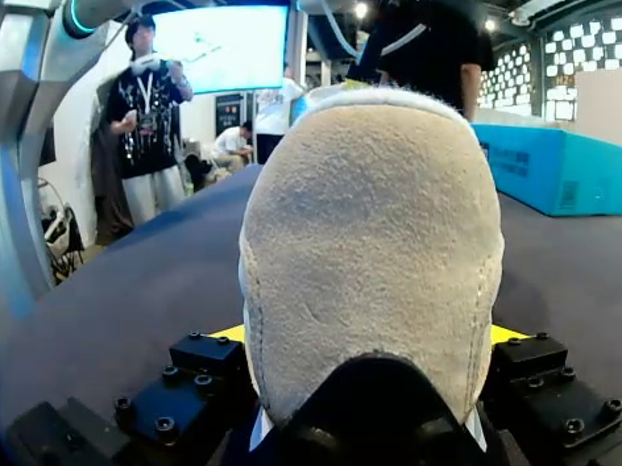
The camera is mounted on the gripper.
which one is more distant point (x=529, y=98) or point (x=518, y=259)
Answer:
Point (x=529, y=98).
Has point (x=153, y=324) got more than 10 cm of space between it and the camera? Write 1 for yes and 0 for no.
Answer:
1
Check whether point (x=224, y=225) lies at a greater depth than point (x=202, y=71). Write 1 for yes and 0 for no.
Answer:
0
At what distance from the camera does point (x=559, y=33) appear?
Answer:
309 cm.
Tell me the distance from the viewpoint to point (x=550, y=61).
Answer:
367 cm.
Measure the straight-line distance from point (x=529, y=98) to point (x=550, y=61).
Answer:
120 cm.
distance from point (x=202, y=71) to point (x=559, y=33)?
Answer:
732 cm.
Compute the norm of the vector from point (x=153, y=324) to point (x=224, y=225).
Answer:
20 cm.
